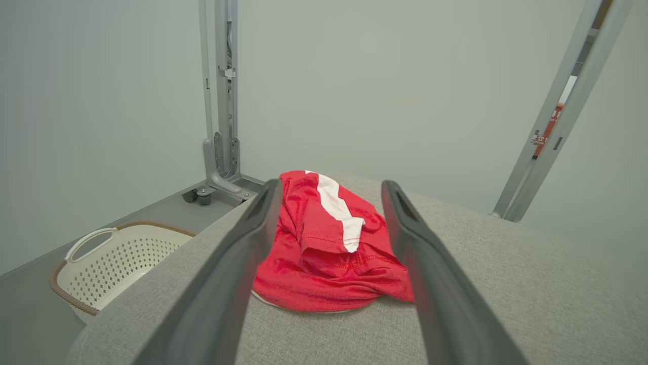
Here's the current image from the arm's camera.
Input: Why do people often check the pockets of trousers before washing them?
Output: They want to make sure that nothing like tissues, coins or keys goes through the wash.
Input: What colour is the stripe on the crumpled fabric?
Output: White
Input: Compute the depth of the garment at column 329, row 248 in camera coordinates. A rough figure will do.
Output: about 26 cm
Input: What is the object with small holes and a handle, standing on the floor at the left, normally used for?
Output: It is normally used for holding or carrying things such as laundry.
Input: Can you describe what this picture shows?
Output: A crumpled red and white piece of fabric lies on a grey surface between two dark gripper fingers, with a cream basket on the floor to the left and pale walls and metal posts behind.
